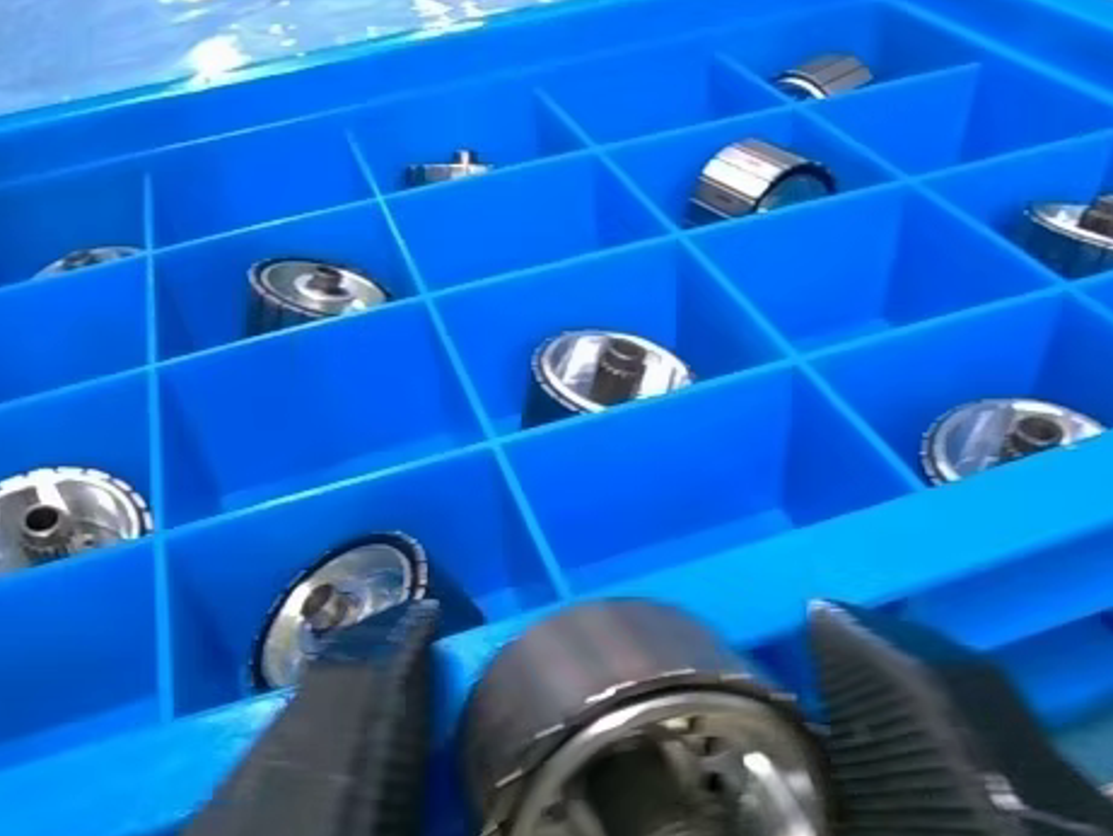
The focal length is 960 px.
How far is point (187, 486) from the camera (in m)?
0.177
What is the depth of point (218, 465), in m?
0.195
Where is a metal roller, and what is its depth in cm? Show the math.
Position in the image: (648, 788)
Edge pixels: (476, 825), (823, 780)
Apparent size = √((823 - 476)² + (825 - 780)²) = 350 px
Actual size ≈ 3.1 cm
Distance = focal length · actual size / apparent size = 960 · 3.1 / 350 = 8.5 cm
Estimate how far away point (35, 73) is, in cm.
47.5
